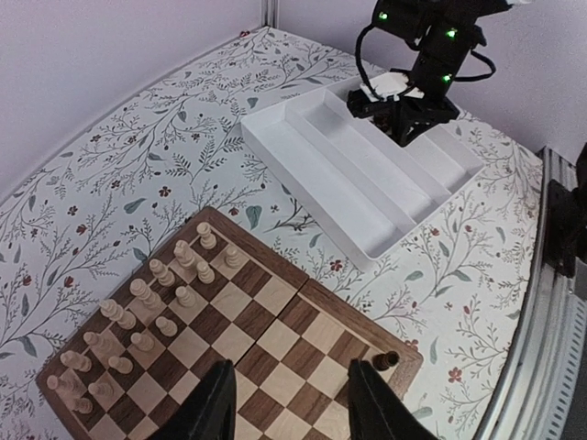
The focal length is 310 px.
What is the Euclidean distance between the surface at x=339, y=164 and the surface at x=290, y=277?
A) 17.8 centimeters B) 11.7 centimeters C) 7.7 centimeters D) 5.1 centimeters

A)

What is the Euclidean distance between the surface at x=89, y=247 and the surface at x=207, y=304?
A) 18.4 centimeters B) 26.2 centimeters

A)

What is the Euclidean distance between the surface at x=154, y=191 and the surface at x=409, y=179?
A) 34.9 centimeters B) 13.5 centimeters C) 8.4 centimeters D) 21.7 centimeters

A)

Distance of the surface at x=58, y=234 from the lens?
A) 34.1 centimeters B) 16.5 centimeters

A)

